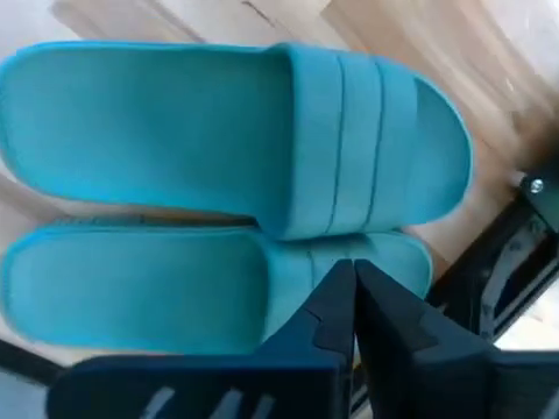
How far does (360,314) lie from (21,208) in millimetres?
224

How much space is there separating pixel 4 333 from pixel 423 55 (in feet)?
1.057

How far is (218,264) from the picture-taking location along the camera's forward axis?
23.7 cm

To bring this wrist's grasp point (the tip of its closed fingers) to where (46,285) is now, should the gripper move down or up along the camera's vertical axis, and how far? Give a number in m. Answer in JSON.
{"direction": "down", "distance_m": 0.025}

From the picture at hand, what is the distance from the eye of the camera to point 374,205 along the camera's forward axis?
200 mm

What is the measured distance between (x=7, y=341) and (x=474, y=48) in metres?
0.361

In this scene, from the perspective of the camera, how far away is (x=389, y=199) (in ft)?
0.656

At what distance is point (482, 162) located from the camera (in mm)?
273

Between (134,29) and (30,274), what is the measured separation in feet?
0.484

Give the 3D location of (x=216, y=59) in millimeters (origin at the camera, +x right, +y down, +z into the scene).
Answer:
(-32, -76, 198)

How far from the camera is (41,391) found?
271mm

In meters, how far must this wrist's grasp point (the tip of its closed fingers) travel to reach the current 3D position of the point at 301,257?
0.112

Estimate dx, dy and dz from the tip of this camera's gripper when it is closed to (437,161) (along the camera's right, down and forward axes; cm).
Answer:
(6.9, -4.8, 10.5)

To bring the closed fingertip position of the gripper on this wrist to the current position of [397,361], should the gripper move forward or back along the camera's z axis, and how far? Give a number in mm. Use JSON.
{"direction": "back", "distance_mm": 44}

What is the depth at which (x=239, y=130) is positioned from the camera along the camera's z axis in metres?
0.209

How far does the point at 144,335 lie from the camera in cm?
24.6

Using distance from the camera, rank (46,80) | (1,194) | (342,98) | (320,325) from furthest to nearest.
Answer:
(1,194)
(46,80)
(342,98)
(320,325)

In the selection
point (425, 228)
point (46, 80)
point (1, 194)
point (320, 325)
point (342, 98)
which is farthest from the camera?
point (425, 228)

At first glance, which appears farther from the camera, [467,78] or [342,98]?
[467,78]

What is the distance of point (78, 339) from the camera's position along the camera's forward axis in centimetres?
24.3

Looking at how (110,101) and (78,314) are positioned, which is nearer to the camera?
(110,101)

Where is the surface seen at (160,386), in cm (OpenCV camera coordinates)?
(-1.1, 1.7, 3.7)

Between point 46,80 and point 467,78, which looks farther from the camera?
point 467,78

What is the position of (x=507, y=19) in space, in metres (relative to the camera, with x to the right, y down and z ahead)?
(0.154, -0.129, 0.238)

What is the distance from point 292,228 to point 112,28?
143 millimetres

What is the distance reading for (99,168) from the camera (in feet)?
0.704

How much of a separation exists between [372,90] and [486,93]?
0.130m
